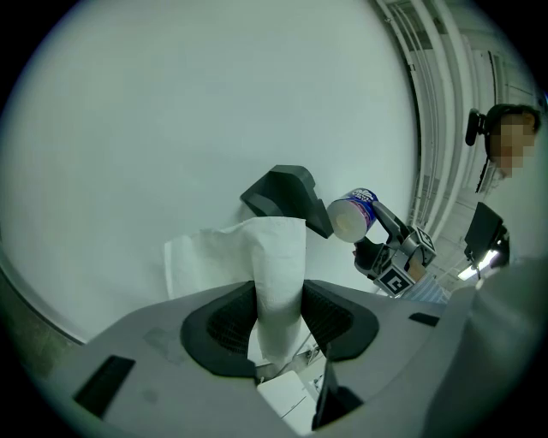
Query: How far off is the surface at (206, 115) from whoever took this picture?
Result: About 156 mm.
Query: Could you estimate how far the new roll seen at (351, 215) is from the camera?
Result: About 231 mm.
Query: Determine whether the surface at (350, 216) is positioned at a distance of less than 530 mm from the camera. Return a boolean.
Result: True
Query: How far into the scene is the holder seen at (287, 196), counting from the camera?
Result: About 276 mm.
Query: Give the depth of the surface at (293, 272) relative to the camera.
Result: About 81 mm.
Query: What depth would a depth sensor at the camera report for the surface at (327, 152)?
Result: About 294 mm.
